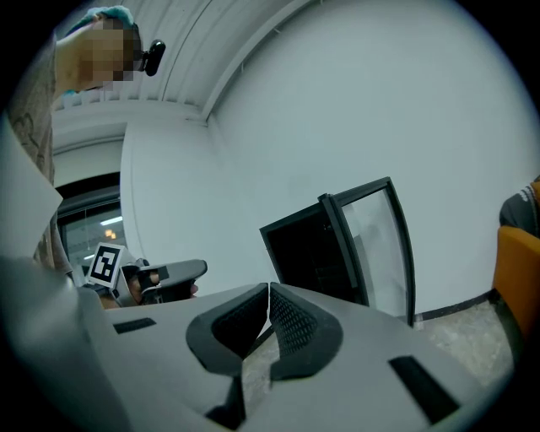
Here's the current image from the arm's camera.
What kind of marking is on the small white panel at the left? It has a black-and-white square marker pattern, like a fiducial tag.
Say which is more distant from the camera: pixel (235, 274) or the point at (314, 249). pixel (235, 274)
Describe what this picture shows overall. A fisheye view looks past a gripper's dark jaws into a room with plain pale walls and a ribbed ceiling. A dark box-like object with a framed, see-through door standing open is near the middle, and a person with a blurred-out face is on the left beside another hand-held device. Part of something orange shows at the right edge.
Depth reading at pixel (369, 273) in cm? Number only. 61.1
